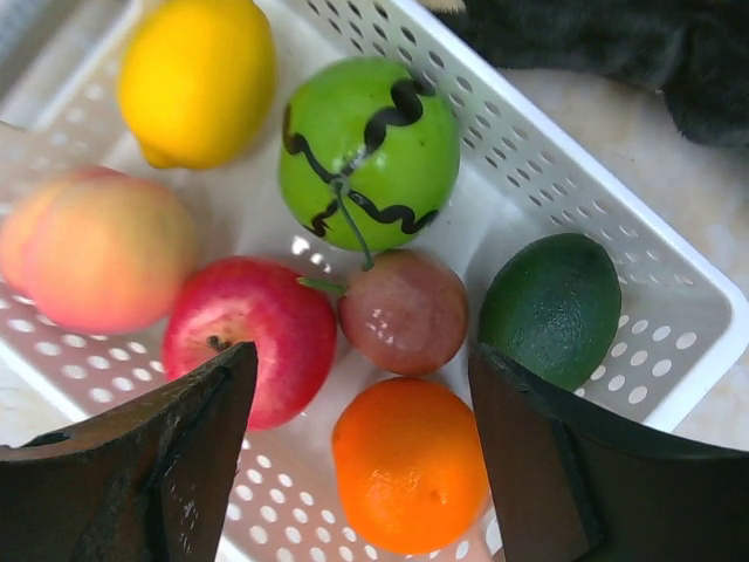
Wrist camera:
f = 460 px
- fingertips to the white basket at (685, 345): 13.4 cm
